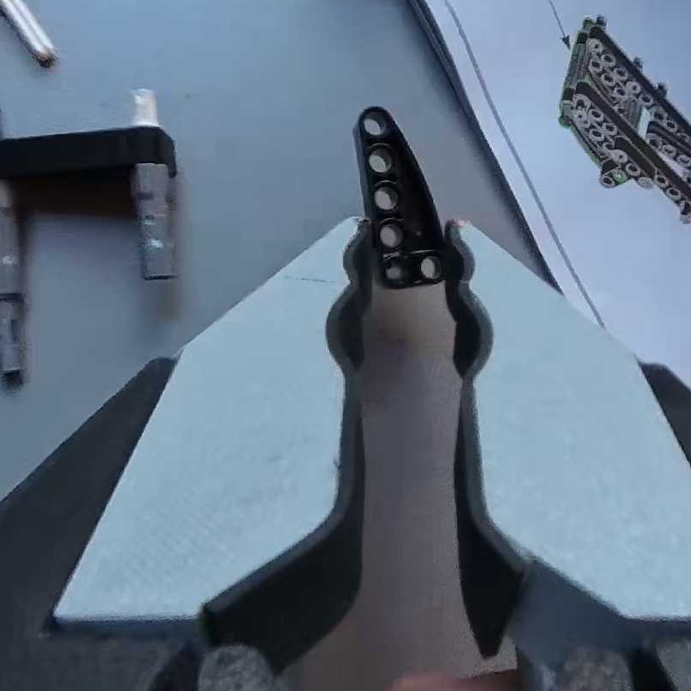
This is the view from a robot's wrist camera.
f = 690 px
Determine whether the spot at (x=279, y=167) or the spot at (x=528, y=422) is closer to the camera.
the spot at (x=528, y=422)
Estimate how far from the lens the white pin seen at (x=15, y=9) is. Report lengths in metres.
roughly 0.155 metres
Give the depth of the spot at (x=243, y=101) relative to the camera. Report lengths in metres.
roughly 0.167 metres
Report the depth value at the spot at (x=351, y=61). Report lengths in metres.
roughly 0.173 metres
